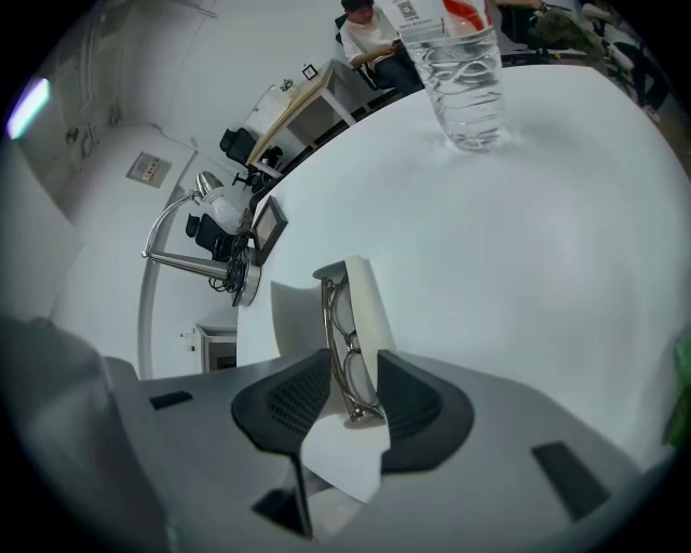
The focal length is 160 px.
Q1. Which one is more distant from the lens: the spot at pixel <226, 239> or the spot at pixel <292, 267>?
A1. the spot at pixel <226, 239>

Q2. What's the spatial distance between the spot at pixel <292, 267> and the spot at pixel <275, 310>? A rough figure will do.
A2. about 10 centimetres

Q3. is the spot at pixel <497, 243> more distant from the lens than the spot at pixel <392, 229>
Yes or no?
A3. no

Q4. Of the spot at pixel <289, 157> and the spot at pixel <332, 340>, which lies nearer to the camera?
A4. the spot at pixel <332, 340>

Q5. Estimate the distance between the camera and the spot at pixel <275, 310>. A rough figure will do.
A5. about 18 centimetres

Q6. How far apart are the spot at pixel <332, 340> and the spot at pixel <497, 243> in real space, point to point? A rough figure will do.
A6. about 19 centimetres

Q7. Distance from the spot at pixel <226, 239> to the spot at pixel <392, 229>? A rough figure will do.
A7. about 213 centimetres

